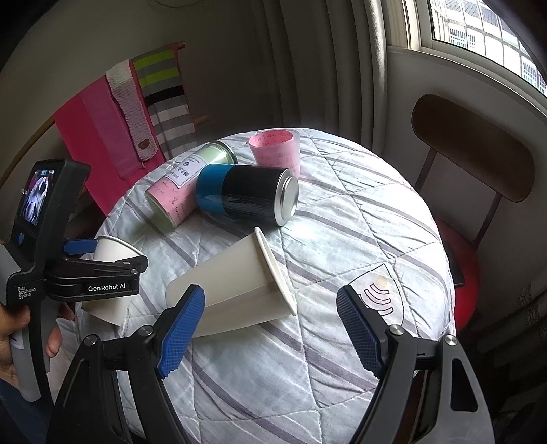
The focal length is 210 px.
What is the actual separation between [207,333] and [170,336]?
0.284 feet

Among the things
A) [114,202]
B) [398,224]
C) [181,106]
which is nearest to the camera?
[398,224]

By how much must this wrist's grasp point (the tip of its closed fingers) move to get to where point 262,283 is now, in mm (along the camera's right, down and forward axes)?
(-5, -6, -2)

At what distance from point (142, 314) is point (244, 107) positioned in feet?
4.73

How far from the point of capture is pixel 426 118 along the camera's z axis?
0.43 metres

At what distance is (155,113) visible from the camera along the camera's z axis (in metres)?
0.81

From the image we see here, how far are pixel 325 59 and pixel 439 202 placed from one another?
707 mm

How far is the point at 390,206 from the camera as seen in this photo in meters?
0.23

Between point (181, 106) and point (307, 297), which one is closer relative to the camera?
point (307, 297)

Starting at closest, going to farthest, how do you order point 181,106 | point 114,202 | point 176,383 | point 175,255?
point 176,383
point 175,255
point 181,106
point 114,202

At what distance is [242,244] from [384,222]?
16.9 cm

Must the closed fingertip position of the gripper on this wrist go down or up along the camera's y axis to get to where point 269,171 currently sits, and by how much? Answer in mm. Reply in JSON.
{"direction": "up", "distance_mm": 101}

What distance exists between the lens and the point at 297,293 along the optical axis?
183mm

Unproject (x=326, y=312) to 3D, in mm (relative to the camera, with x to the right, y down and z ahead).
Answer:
(48, 67, 166)

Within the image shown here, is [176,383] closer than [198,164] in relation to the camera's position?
Yes

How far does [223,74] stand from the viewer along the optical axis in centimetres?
106.0

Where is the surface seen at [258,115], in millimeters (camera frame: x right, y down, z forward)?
(-76, -847, 1342)

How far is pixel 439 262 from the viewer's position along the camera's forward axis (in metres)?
0.17

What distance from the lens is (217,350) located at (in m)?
0.16

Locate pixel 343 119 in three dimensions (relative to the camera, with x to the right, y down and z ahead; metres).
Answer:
(0.304, -0.472, 0.740)

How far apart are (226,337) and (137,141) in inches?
42.02

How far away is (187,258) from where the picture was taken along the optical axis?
0.774 ft

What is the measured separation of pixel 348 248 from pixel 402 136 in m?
0.71

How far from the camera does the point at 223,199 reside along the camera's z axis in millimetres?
234

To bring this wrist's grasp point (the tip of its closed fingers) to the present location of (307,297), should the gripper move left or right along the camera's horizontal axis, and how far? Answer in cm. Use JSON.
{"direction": "right", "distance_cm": 3.2}

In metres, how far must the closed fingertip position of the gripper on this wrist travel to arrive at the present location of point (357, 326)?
0.06

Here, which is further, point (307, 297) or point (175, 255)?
point (175, 255)
